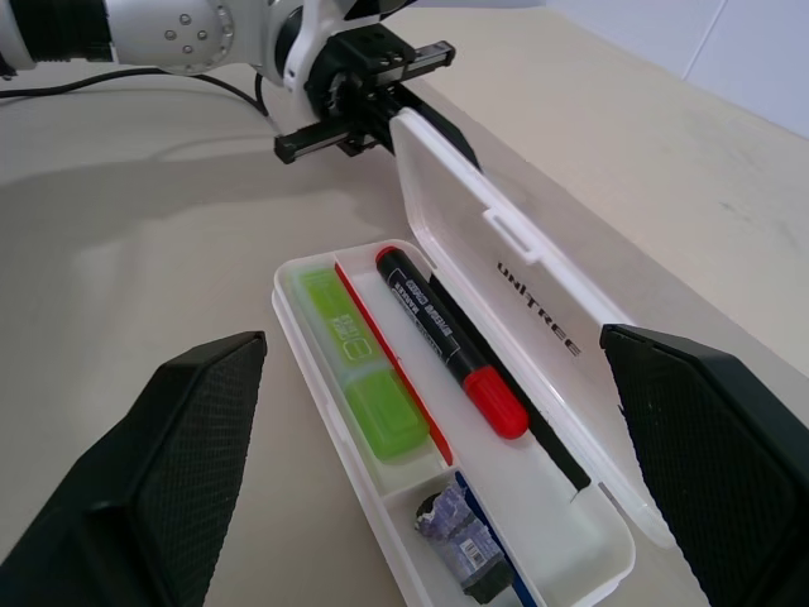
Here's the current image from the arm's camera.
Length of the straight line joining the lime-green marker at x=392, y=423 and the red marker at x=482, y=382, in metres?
0.048 metres
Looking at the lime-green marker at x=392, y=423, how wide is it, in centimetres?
2.4 centimetres
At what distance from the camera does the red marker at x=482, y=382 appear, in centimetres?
23.3 centimetres
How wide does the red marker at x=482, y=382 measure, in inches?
0.6 inches
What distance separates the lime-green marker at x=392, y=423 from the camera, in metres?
0.213 metres
